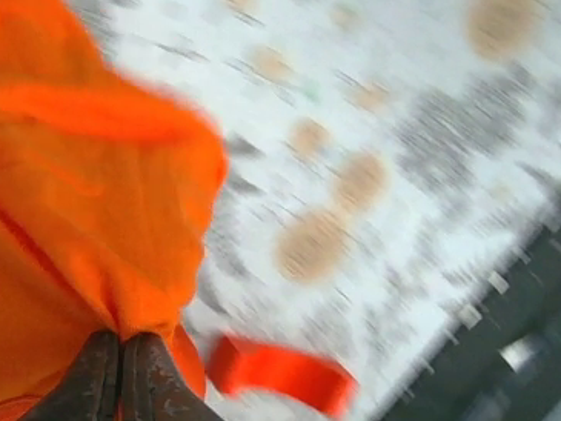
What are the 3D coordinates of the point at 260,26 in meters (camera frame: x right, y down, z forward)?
(-0.011, -0.082, 0.309)

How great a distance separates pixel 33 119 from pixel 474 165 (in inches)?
10.41

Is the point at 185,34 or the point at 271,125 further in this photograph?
the point at 271,125

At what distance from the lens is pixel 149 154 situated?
19.8cm

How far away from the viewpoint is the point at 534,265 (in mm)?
428

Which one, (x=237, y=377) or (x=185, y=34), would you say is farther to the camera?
(x=237, y=377)

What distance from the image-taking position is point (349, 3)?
0.326m

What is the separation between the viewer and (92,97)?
0.197m

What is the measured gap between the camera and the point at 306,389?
36.5cm

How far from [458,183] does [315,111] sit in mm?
100

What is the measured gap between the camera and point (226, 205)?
0.326 m

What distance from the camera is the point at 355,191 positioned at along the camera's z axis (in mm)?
357

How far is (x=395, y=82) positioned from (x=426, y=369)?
6.92 inches

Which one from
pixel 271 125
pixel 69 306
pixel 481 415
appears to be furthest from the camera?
pixel 481 415

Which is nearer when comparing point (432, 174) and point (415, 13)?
point (415, 13)

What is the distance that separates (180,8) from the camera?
0.290 metres

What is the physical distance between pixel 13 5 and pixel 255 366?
0.210m

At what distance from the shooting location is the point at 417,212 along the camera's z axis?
1.243 feet

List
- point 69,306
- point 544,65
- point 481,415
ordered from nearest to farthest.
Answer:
point 69,306 → point 544,65 → point 481,415

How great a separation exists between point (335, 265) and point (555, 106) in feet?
0.484

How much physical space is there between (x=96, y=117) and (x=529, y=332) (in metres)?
0.338

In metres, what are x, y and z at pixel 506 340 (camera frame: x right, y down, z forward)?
(0.136, 0.081, 0.438)

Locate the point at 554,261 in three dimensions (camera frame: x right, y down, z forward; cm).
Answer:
(15.9, 3.2, 43.4)
